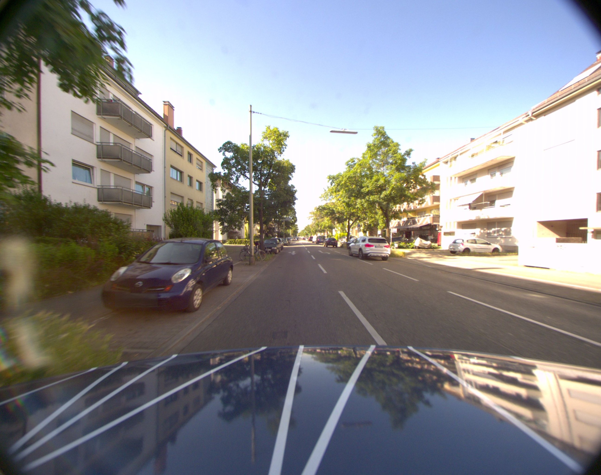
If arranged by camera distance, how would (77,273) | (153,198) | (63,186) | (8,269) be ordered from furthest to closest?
(153,198) → (63,186) → (77,273) → (8,269)

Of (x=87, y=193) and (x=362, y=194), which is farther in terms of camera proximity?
(x=362, y=194)

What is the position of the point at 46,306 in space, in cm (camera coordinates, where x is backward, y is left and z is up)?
(-489, 590, -155)

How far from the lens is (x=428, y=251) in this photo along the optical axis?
26213 millimetres

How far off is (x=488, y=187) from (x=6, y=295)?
29.2 meters

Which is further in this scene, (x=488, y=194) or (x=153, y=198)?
(x=488, y=194)

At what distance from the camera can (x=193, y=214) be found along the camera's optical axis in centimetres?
1178

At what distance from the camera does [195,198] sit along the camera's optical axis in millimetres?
26172

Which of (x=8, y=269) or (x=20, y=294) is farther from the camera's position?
(x=20, y=294)

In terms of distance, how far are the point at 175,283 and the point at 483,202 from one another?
93.4 feet

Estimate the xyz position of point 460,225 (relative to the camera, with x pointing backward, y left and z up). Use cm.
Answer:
(-2530, -1903, 173)

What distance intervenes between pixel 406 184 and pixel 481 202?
389 inches

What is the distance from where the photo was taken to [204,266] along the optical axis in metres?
4.89

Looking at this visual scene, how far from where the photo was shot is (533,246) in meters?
11.1

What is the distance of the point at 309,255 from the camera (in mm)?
19229

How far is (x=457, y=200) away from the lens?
2517cm

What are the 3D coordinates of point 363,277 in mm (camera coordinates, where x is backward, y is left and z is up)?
(-8607, -2530, -1535)

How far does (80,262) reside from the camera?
5.84 m

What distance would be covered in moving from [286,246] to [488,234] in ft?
82.6

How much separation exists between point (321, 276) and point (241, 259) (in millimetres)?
6886

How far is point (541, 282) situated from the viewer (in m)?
8.40

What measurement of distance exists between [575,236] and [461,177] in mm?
10970

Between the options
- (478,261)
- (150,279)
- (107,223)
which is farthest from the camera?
(478,261)
